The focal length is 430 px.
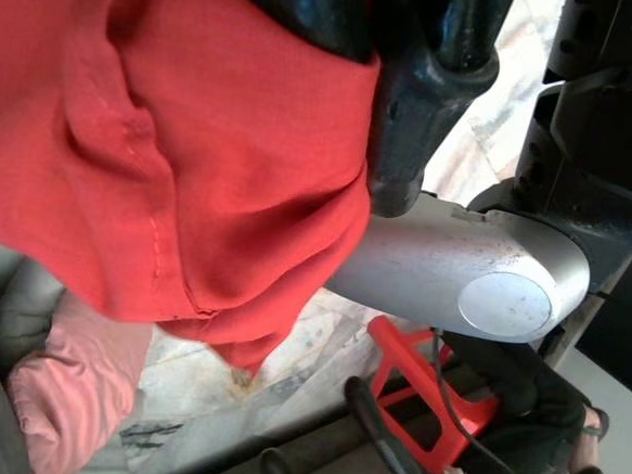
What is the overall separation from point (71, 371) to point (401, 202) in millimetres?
766

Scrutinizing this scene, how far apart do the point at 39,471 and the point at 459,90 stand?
85.6 centimetres

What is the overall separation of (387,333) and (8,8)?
136.7 centimetres

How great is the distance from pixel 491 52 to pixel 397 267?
8.36 inches

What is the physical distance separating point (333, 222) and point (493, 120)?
128.2 centimetres

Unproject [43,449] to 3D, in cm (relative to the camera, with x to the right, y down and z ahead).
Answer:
(-41.9, 32.8, 67.0)

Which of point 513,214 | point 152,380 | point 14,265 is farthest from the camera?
point 152,380

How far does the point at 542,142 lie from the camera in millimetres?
246

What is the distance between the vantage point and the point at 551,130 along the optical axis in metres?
0.229

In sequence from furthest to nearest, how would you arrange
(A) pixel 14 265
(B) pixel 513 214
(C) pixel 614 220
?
(A) pixel 14 265
(B) pixel 513 214
(C) pixel 614 220

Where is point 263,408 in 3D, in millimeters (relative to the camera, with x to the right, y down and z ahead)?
(-166, 546, 1375)

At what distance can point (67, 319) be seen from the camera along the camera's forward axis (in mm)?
717

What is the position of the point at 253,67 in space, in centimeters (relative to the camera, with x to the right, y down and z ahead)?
(-0.8, -2.3, 5.8)

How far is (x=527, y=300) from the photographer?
9.97 inches

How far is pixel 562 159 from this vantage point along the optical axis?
0.232m

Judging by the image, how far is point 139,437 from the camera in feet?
3.759

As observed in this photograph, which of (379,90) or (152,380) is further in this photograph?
(152,380)

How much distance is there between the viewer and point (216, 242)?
0.079 metres

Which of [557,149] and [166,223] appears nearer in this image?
[166,223]

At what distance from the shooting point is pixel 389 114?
6.6 cm

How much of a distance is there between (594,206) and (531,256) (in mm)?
44

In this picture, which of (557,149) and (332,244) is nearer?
(332,244)

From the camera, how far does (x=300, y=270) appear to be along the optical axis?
81 millimetres
